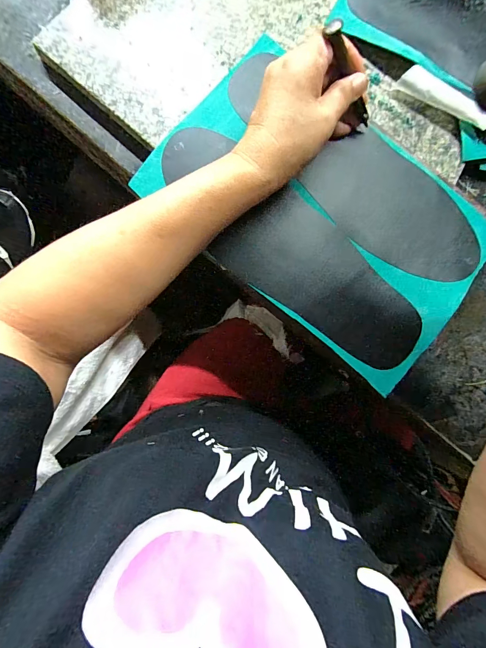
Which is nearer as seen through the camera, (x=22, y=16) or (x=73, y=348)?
(x=73, y=348)

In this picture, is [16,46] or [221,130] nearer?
[221,130]

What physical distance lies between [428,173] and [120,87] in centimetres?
30.5

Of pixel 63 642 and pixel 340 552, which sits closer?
pixel 63 642

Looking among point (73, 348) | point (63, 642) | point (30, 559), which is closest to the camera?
point (63, 642)

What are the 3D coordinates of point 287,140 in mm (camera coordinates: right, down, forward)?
(33, -134, 245)

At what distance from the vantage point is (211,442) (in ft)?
0.993

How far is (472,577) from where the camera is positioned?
263 millimetres

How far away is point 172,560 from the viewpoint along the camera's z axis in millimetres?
178

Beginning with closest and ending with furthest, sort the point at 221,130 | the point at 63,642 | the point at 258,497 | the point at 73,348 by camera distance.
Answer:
the point at 63,642 → the point at 73,348 → the point at 258,497 → the point at 221,130

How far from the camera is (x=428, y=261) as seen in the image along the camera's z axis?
0.310 m

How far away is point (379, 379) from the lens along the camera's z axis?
300 millimetres

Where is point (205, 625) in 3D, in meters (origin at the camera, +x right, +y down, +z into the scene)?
(-0.017, 0.137, 0.153)

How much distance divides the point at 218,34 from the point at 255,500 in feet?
1.419

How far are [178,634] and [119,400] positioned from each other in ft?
1.201

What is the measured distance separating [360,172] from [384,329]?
14.8 centimetres

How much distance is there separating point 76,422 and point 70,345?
23.6cm

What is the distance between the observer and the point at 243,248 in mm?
306

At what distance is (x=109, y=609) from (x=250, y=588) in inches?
3.04

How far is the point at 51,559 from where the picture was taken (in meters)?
0.149

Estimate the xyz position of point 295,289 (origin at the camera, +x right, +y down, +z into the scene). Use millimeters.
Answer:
(49, -32, 311)

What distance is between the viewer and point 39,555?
15.0 centimetres

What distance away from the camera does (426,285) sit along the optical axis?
1.005ft
